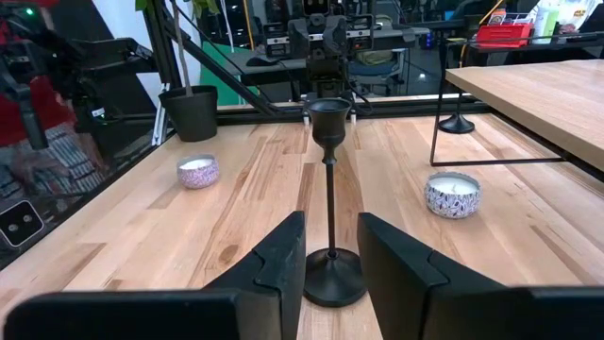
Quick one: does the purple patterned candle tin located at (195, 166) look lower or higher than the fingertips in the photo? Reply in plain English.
The purple patterned candle tin located at (195, 166) is higher in the photo.
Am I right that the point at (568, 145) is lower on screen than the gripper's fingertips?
No.
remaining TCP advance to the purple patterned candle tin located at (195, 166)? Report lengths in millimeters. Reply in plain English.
About 344 mm, forward only.
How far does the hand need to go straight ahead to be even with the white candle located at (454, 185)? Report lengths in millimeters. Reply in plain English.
Something like 246 mm.
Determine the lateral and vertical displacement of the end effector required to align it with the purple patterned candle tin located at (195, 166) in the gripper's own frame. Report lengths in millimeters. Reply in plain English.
Go 184 mm left and 103 mm down.
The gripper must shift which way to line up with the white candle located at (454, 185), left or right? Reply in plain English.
It's right for the white candle located at (454, 185).
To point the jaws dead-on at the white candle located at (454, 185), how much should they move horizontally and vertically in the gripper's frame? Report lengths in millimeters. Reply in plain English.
It's 166 mm right and 91 mm down.
